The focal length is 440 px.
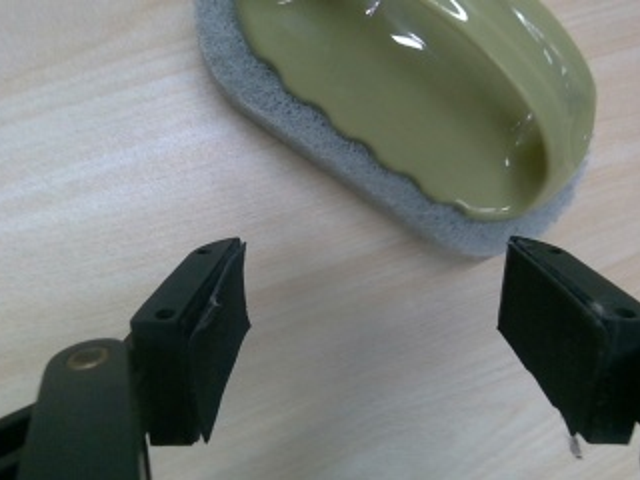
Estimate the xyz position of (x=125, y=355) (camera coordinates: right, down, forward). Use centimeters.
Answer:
(-2.9, 1.7, 6.6)

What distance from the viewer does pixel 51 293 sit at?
13.3 centimetres

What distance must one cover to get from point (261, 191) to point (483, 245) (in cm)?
7.5

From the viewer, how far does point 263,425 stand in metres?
0.148

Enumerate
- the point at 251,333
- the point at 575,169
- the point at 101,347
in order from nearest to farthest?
the point at 101,347 < the point at 575,169 < the point at 251,333

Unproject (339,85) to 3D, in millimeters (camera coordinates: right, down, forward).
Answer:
(5, -43, 122)

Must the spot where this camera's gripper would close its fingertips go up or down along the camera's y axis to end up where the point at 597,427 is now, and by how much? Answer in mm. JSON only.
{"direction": "down", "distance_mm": 23}

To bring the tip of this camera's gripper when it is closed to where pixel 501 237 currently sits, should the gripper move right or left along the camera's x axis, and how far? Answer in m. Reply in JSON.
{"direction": "right", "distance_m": 0.047}

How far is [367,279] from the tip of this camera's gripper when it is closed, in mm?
42

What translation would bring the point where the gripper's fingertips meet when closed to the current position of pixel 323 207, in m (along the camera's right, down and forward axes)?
(-0.012, -0.019, 0.037)

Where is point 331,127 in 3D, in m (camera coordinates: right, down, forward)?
(0.003, -0.033, 0.127)

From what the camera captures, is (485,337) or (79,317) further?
(485,337)

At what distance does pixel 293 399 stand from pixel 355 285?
0.147ft

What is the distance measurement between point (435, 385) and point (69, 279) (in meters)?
0.130

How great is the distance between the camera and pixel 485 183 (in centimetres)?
13.0

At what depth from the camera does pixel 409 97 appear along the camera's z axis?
0.400 feet

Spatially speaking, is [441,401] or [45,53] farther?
[441,401]

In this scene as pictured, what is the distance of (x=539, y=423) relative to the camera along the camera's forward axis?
0.560 ft

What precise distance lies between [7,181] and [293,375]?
0.107 metres

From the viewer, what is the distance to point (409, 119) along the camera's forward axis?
124mm

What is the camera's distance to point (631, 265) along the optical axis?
17.8cm

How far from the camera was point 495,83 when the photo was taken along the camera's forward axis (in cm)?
11.0

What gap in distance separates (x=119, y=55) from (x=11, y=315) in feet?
0.279

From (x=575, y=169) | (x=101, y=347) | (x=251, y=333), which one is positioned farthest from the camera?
(x=251, y=333)

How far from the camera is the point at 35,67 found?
5.12 inches

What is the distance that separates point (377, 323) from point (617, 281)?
10.7cm
